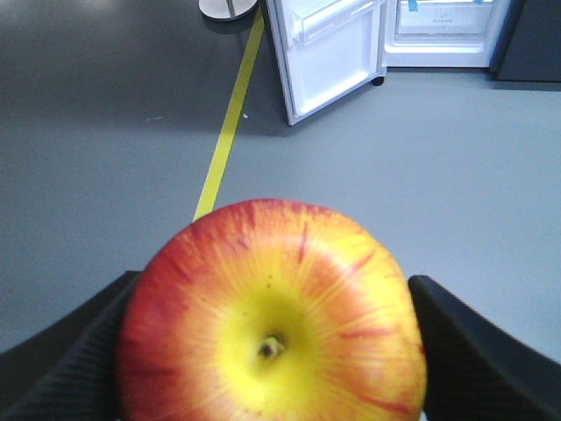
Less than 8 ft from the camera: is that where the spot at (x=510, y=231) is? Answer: Yes
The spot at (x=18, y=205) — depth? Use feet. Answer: ~5.0 ft
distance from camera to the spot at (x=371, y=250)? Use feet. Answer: ~0.3 ft
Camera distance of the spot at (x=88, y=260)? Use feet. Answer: ~4.5 ft
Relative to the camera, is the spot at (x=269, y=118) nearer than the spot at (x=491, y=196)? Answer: No
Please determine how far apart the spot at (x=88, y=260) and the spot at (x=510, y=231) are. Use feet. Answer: ~4.1 ft
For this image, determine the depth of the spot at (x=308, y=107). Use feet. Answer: ~4.7 ft
